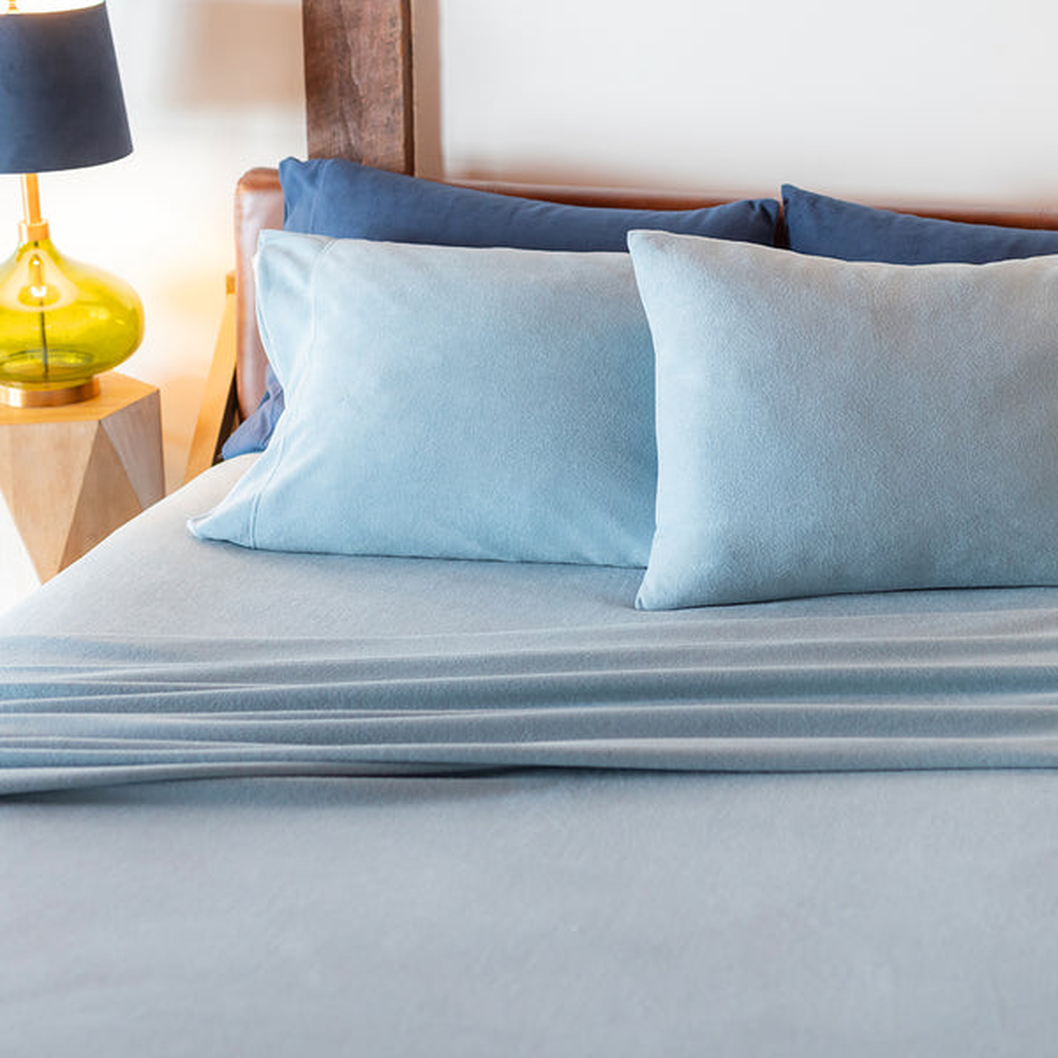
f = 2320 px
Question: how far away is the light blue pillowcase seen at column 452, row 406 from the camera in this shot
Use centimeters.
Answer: 289.3 centimeters

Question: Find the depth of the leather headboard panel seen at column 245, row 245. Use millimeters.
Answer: 3487 millimeters

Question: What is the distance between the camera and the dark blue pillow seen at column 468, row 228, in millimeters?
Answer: 3212 millimeters

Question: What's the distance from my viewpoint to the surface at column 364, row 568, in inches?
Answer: 115.3 inches

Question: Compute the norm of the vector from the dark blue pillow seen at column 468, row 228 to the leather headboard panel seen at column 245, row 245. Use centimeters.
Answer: 43.9 centimeters

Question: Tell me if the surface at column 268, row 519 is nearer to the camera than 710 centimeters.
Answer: yes

